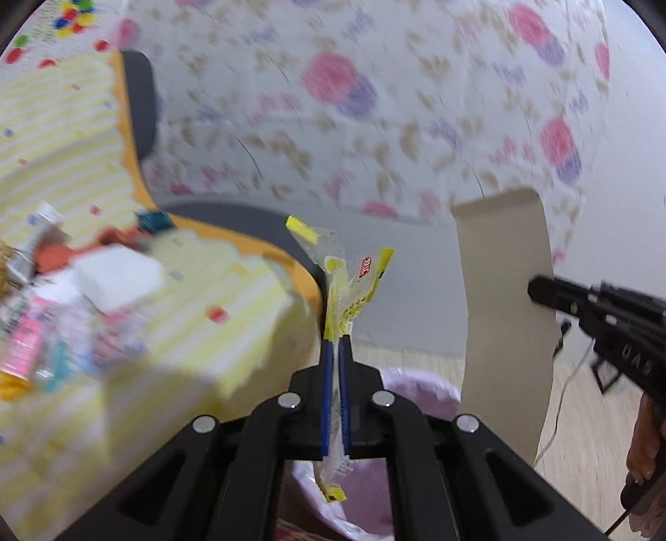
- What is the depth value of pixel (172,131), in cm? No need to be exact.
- Roughly 51 cm.
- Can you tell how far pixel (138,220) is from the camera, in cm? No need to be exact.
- The camera is 29 cm from pixel (138,220).
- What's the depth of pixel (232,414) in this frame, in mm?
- It's about 173 mm away.
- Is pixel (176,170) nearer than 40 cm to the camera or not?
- no
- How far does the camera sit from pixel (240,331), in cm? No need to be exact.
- That's 20 cm.
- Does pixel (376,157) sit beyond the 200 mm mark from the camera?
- yes
